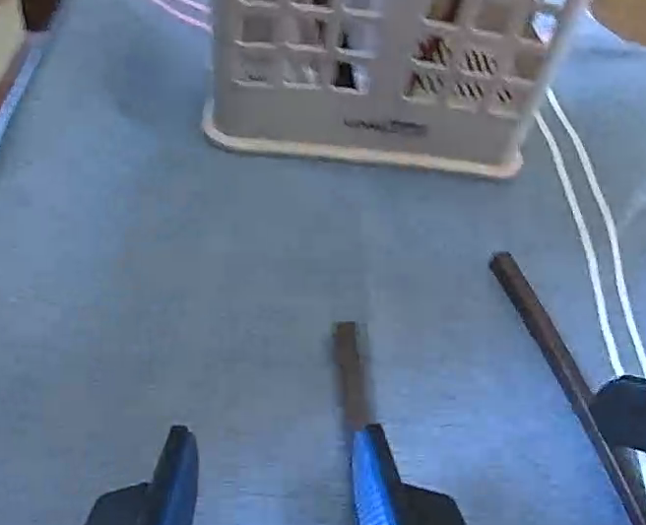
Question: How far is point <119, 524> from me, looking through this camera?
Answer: 0.084 m

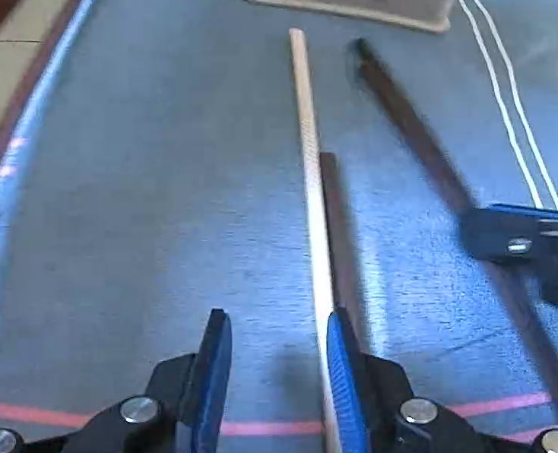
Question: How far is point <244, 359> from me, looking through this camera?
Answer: 0.148 m

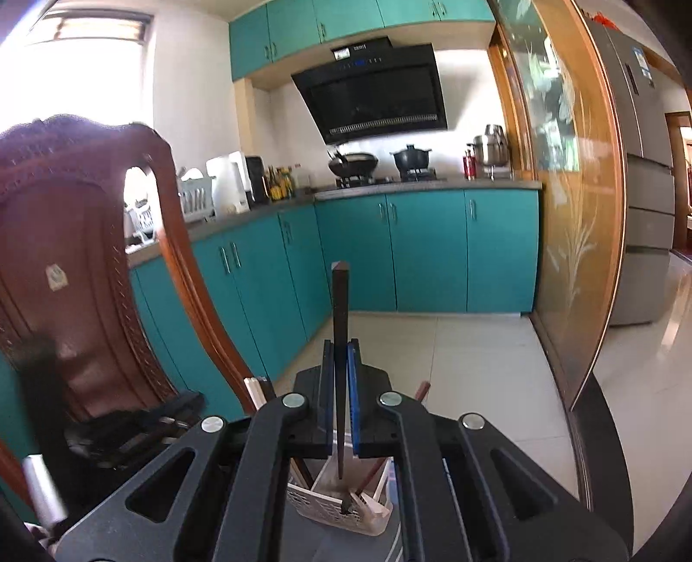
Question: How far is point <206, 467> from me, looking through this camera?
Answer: 0.049 m

